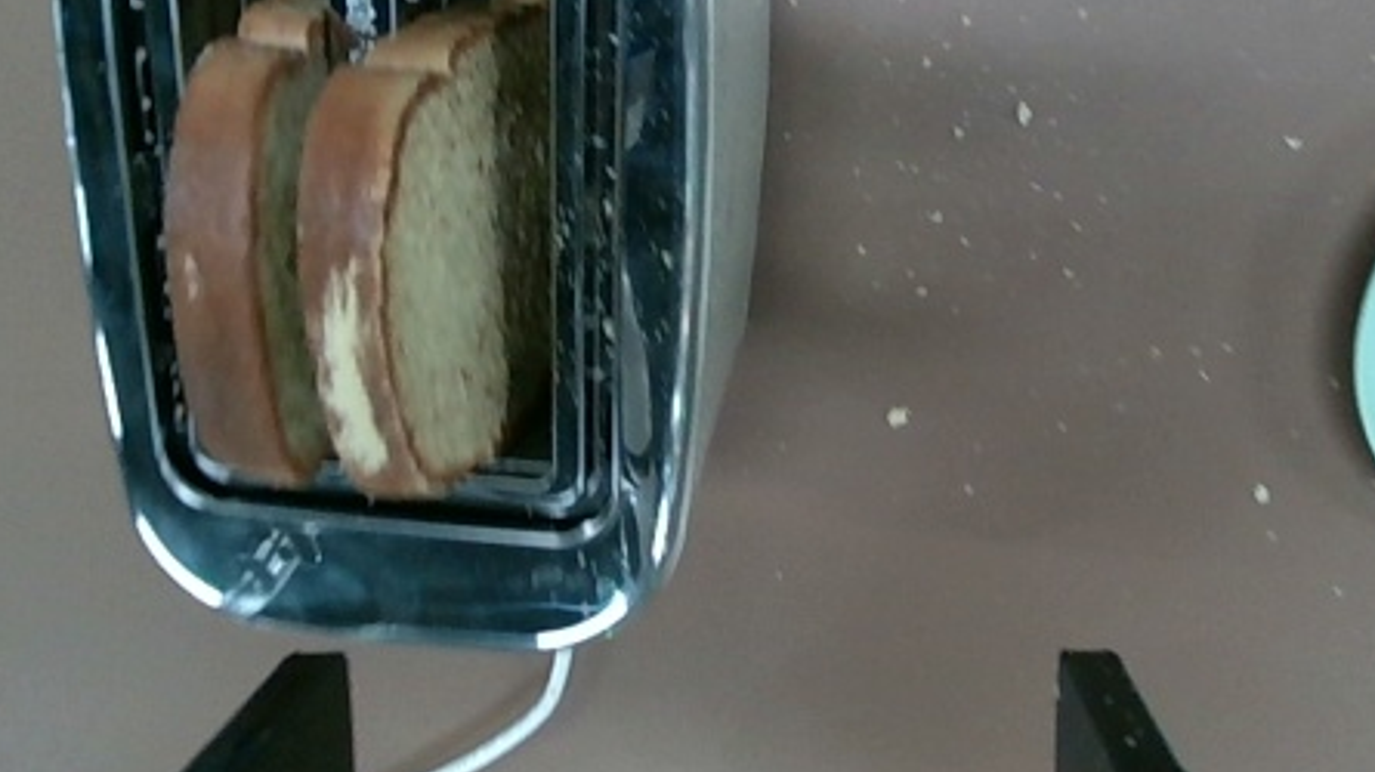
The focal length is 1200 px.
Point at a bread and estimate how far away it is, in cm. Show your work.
Location: (424, 177)
Endpoints: (423, 18), (428, 493)
Size in pixels = sqrt((428 - 423)**2 + (493 - 18)**2) = 475 px
Physical size ~ 10.6 cm
Depth = focal length * physical size / size in pixels = 1200 * 10.6 / 475 = 26.8 cm
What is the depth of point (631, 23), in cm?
26.4
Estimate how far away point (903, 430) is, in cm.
48.8
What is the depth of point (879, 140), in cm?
45.3
